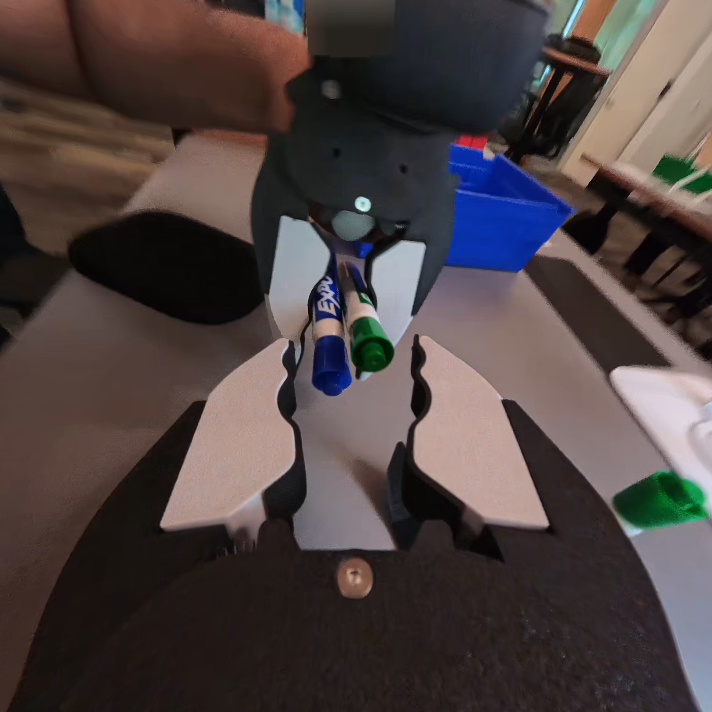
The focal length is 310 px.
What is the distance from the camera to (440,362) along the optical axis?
0.108 metres

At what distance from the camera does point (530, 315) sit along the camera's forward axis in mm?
406

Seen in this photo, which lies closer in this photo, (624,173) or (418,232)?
(418,232)

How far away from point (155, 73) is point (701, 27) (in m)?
5.897

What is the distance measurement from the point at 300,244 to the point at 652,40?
631.6cm

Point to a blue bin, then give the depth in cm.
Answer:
(501, 226), 40.0 cm

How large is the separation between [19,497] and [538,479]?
9.72 inches

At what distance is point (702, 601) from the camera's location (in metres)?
0.210

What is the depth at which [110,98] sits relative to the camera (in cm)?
25.6

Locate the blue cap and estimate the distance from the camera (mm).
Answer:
(330,368), 136 mm

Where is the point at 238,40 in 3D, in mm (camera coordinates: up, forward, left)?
(200, 199, 74)

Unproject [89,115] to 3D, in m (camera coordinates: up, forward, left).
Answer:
(1.900, 2.475, 2.096)

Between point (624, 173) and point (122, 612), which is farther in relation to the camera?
point (624, 173)

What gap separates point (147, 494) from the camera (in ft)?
0.215

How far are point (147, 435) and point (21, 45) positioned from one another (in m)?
0.294

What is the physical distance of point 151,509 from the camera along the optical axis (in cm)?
6.3

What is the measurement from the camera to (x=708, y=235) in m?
1.309

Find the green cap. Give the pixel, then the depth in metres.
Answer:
(371, 349), 0.128 metres

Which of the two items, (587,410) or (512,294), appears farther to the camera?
(512,294)

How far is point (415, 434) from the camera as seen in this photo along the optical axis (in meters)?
0.080
